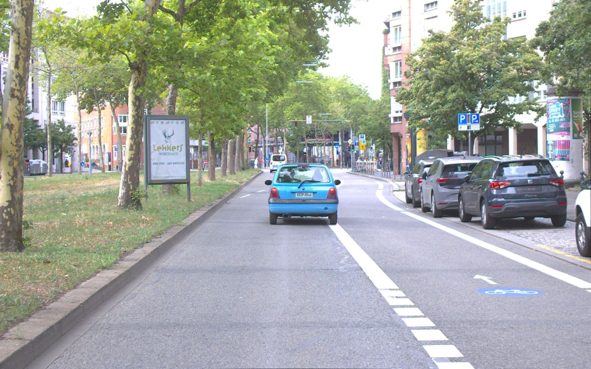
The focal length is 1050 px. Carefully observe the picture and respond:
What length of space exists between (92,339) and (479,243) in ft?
37.0

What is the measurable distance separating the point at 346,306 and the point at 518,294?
2280 millimetres

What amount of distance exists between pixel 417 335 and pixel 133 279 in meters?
4.52

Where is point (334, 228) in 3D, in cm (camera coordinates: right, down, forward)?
(87, 103, 2278)

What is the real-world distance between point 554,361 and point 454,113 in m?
40.1

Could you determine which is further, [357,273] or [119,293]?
[357,273]

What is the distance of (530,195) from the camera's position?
2153cm

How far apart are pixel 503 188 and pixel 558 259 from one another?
5906 millimetres

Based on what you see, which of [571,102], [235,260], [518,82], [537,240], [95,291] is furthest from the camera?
[518,82]

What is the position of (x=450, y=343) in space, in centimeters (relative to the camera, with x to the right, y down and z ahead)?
(128, 133, 866)

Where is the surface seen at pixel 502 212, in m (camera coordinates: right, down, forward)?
(4.26, 0.65, 21.53)

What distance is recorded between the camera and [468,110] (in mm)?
48788

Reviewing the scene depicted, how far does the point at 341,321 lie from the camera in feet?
31.9

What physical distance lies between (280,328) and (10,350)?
2713 mm

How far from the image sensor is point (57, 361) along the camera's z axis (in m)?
7.81

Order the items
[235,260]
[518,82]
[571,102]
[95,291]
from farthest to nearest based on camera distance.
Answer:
[518,82] > [571,102] > [235,260] > [95,291]

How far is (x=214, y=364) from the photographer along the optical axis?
768 centimetres

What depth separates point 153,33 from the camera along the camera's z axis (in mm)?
21934

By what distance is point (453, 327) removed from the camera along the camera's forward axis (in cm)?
940

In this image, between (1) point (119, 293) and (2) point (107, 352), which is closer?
(2) point (107, 352)

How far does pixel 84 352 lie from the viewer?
8.19 meters

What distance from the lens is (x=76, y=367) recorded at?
7562 millimetres

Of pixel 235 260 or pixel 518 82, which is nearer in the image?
pixel 235 260
